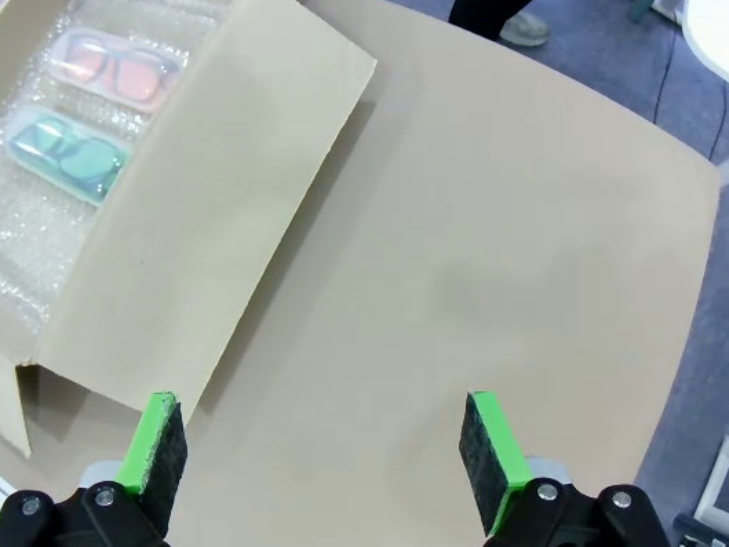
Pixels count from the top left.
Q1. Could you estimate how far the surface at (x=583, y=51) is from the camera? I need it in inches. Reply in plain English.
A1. The range from the camera to the surface at (x=583, y=51) is 56.8 in.

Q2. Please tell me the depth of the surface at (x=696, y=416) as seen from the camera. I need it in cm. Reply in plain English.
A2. From the viewpoint of this photo, the surface at (x=696, y=416) is 125.1 cm away.

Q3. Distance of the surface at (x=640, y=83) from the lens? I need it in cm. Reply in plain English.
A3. From the lens, the surface at (x=640, y=83) is about 142.4 cm away.

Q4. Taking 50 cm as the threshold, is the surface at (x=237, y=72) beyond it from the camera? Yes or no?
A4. no

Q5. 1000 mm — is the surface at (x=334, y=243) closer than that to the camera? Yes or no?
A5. yes

